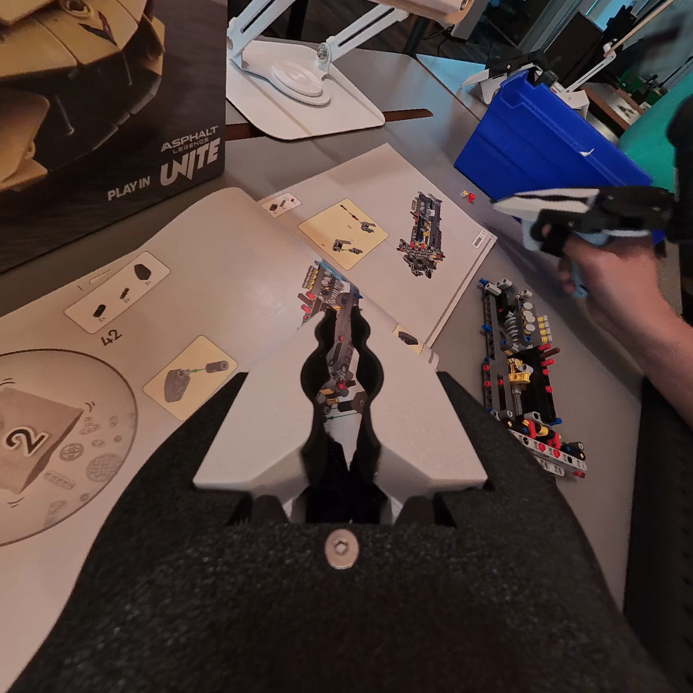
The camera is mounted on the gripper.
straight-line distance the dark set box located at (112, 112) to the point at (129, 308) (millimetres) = 100
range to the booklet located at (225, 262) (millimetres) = 182
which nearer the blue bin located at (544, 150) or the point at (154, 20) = point at (154, 20)
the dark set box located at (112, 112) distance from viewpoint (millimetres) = 149
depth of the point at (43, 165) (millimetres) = 138
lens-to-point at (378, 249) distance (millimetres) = 280
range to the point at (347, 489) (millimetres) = 163
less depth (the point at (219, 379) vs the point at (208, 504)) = point at (208, 504)
